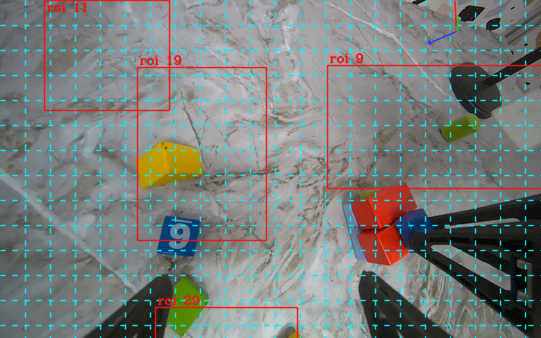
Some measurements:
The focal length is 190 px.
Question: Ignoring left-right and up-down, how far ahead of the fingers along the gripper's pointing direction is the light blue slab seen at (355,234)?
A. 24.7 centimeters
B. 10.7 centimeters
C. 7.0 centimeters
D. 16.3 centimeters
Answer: B

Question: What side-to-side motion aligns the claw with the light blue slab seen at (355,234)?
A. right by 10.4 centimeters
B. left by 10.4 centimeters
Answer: A

